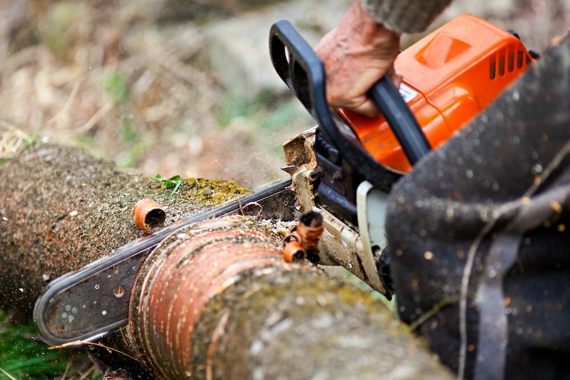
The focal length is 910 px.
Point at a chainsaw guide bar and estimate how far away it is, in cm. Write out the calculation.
Location: (118, 275)
Edges: (38, 325), (289, 182)
Size in pixels = √((289 - 38)² + (325 - 182)²) = 289 px
Actual size ≈ 41.8 cm
Depth = focal length × actual size / size in pixels = 910 × 41.8 / 289 = 131.6 cm
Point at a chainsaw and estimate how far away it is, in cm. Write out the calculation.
Location: (324, 166)
Edges: (47, 340), (519, 43)
Size in pixels = √((519 - 47)² + (340 - 43)²) = 558 px
Actual size ≈ 75.8 cm
Depth = focal length × actual size / size in pixels = 910 × 75.8 / 558 = 123.6 cm
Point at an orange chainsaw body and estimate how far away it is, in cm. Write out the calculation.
Location: (446, 83)
Edges: (367, 148), (511, 33)
Size in pixels = √((511 - 367)² + (148 - 33)²) = 184 px
Actual size ≈ 24.6 cm
Depth = focal length × actual size / size in pixels = 910 × 24.6 / 184 = 121.7 cm
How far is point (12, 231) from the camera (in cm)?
162.4
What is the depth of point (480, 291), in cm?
98.7
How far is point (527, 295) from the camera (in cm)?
99.5
